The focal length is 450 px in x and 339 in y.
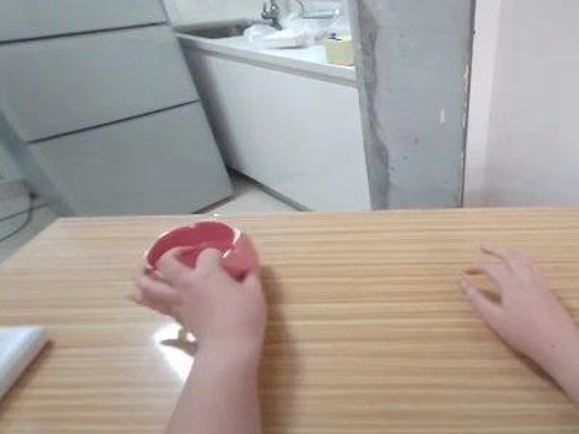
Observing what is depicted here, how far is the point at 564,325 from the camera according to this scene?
34.4 cm

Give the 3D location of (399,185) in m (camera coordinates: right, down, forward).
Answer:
(0.240, -0.091, 0.952)

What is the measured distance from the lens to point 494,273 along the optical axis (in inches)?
16.23

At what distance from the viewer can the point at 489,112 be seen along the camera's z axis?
678 mm

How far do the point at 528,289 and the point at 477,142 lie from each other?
0.462 meters

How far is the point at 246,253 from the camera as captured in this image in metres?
0.504

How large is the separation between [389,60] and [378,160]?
0.971 ft

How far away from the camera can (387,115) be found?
82.0 centimetres

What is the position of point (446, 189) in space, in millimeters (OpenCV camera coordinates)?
(304, -67, 830)

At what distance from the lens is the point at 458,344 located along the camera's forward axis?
427mm

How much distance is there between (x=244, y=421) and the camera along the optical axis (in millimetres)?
362

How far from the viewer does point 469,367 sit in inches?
15.83

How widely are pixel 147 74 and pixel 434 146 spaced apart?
3.388 feet

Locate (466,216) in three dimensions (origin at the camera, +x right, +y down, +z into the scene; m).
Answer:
(0.235, 0.002, 0.568)

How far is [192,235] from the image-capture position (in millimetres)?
529
